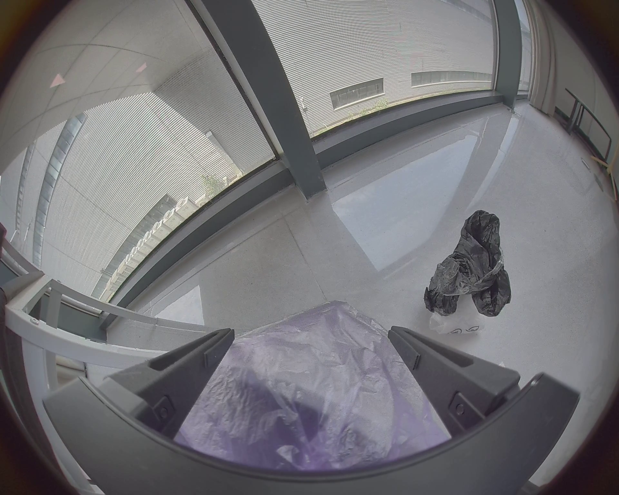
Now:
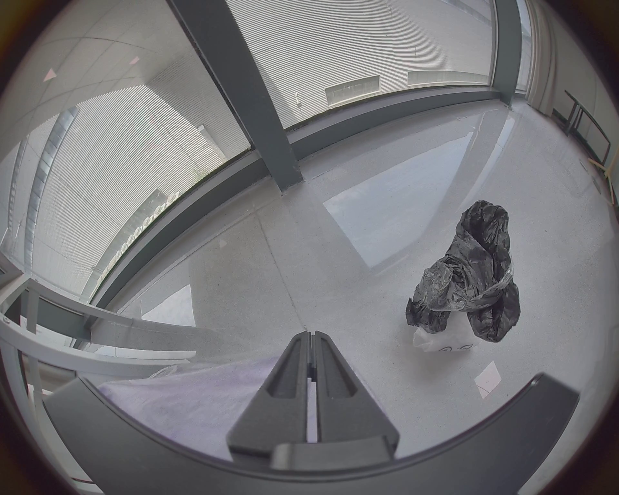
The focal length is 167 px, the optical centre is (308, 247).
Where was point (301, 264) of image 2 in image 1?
[330, 263]
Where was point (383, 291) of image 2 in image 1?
[402, 285]
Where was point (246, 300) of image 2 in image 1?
[280, 297]
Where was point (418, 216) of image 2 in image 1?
[429, 220]
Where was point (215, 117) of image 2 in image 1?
[243, 128]
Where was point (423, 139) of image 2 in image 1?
[431, 148]
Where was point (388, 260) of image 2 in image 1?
[405, 258]
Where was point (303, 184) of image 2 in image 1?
[326, 192]
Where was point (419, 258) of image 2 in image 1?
[431, 256]
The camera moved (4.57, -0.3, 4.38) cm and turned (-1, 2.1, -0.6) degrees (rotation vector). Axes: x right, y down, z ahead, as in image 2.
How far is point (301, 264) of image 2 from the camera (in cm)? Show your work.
In image 1: (330, 263)
Lens distortion: small
Corrected for the turn = (330, 263) rotated by (1, -2.1, 0.6) degrees = (324, 260)
Shift in x = 324 − 301 = 23 px
Pixels from centre = 324 − 308 = 16 px
Depth = (focal length × move right − pixels from centre × move ahead) ÷ shift = (167 × 4.57 − 16 × 4.38) ÷ 23 = (763.19 − 70.08) ÷ 23 = 693.11 ÷ 23 = 30.1 cm
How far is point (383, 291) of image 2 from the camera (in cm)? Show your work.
In image 1: (402, 285)
Lens distortion: too large to triangulate
Depth ≈ 24.7 cm
